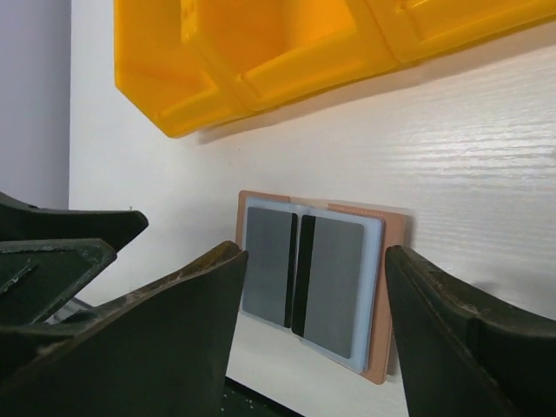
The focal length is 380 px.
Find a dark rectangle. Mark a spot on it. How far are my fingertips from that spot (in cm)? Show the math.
Where the fingertips would meet: pixel (313, 253), depth: about 14.9 cm
Dark rectangle: pixel (269, 243), depth: about 28.6 cm
Ahead = object depth - fingertip depth = 28.6 - 14.9 = 13.7 cm
Right of the fingertips: about -3.5 cm
Down from the fingertips: about 1.0 cm
Straight-line distance = sqrt(ahead^2 + right^2 + down^2) = sqrt(13.7^2 + (-3.5)^2 + 1.0^2) = 14.2 cm
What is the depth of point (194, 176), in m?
0.37
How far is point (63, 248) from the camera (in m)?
0.19
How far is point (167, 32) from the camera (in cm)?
33.9
